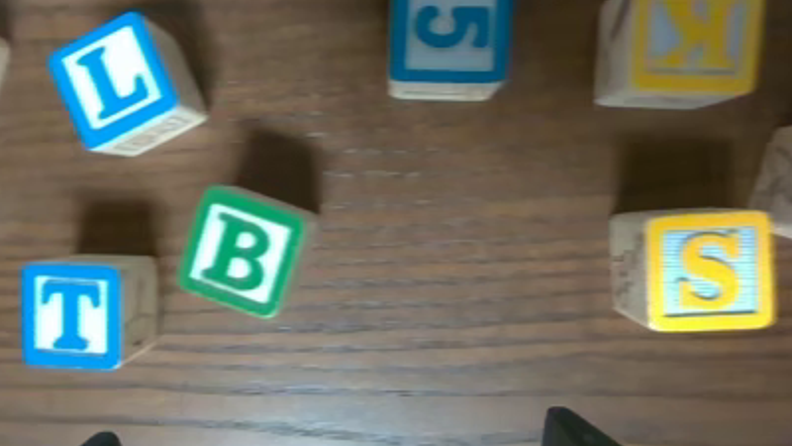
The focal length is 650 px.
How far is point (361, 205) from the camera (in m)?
0.20
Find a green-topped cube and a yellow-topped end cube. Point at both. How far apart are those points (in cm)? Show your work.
Green-topped cube: at (250, 232), depth ≈ 17.7 cm
Yellow-topped end cube: at (707, 248), depth ≈ 16.2 cm
Gap across the image ≈ 11.8 cm
Depth gap = 17.7 - 16.2 = 1.5 cm
Total distance = √(gap across the image² + depth gap²) = √(11.8² + 1.5²) = 11.9 cm
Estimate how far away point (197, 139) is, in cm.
20.8
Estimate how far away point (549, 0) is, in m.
0.19
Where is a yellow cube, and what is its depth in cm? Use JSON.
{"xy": [682, 18], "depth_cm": 15.9}
